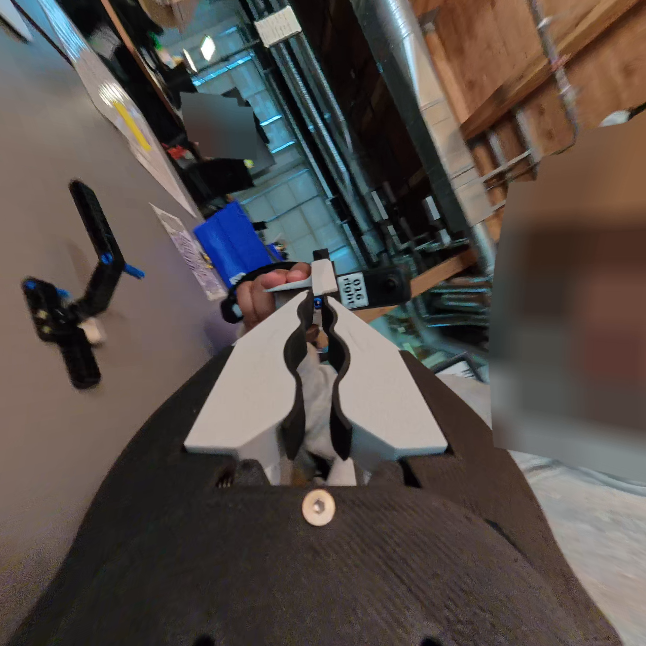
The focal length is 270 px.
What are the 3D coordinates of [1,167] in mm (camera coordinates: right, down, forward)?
(-179, -87, 151)

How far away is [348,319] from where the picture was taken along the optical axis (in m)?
0.111

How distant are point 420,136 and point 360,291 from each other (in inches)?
117.78

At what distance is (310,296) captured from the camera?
0.428 feet

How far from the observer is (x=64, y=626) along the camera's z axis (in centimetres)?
3.8

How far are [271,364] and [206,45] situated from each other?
704.3 centimetres

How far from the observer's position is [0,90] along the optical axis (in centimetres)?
18.6

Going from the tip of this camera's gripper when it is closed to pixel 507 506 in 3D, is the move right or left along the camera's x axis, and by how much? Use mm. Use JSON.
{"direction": "right", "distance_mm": 37}

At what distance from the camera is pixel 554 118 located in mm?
2293

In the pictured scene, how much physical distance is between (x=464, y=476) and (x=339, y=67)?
19.064 ft

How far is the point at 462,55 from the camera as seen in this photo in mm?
2707

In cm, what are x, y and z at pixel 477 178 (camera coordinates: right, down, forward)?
(145.9, -136.7, 256.4)

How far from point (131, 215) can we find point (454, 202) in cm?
295.2

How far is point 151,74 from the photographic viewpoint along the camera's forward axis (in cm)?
177.8

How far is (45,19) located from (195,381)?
0.590 metres

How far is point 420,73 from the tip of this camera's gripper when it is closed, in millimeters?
3202

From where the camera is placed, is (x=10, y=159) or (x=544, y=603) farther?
(x=10, y=159)

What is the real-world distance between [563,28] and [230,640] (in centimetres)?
292.2

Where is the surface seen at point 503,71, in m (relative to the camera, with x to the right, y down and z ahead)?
(1.640, -2.284, 2.458)

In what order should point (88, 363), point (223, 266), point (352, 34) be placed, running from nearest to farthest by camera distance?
1. point (88, 363)
2. point (223, 266)
3. point (352, 34)

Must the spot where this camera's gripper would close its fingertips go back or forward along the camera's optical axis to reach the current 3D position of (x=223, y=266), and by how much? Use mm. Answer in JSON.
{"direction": "forward", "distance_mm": 374}

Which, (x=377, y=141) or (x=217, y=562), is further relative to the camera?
(x=377, y=141)

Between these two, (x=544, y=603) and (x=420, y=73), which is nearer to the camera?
(x=544, y=603)

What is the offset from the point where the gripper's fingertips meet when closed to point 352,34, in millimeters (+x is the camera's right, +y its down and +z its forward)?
(398, -3839, 3471)

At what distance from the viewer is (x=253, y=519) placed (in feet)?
0.159

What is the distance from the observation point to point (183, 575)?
42 millimetres

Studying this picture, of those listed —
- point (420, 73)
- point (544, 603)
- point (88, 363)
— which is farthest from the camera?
point (420, 73)
